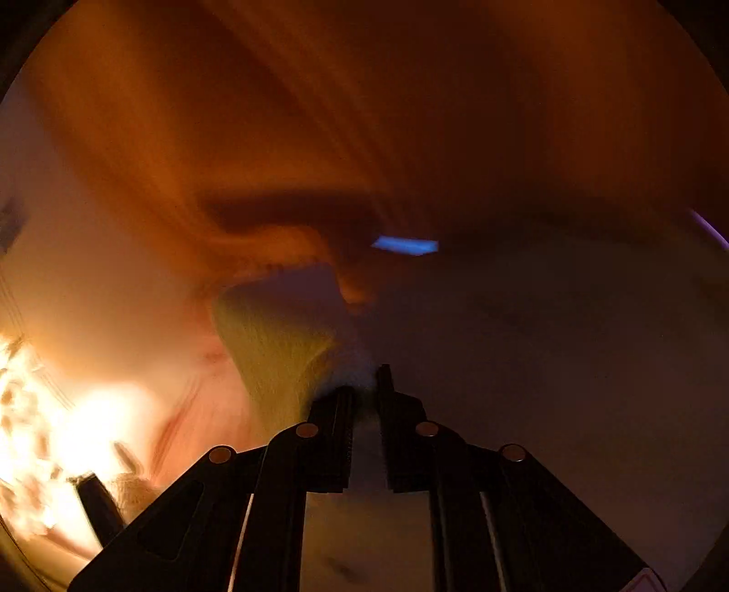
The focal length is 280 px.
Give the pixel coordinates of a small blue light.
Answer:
(406, 245)

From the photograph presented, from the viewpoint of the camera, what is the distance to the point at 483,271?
0.162m

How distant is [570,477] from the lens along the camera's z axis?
79 millimetres

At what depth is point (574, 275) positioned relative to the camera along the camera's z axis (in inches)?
5.18

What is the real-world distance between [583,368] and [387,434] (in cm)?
10.6

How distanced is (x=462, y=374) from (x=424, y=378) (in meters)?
0.019

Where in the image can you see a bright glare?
(69,433)

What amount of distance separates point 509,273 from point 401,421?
121 millimetres

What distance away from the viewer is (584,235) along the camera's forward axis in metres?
0.140

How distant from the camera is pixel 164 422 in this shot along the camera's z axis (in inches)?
9.80

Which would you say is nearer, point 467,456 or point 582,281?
point 467,456

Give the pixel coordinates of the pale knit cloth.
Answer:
(278, 346)

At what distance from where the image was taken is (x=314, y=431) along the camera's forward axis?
70 mm

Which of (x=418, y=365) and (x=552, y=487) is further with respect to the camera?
(x=418, y=365)

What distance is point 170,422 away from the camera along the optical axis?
0.247 metres

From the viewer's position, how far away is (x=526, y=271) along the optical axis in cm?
14.9

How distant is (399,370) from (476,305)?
0.058 metres

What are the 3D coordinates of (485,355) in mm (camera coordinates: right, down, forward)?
(63, 26, 130)

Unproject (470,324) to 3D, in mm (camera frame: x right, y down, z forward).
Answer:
(60, 11, 143)
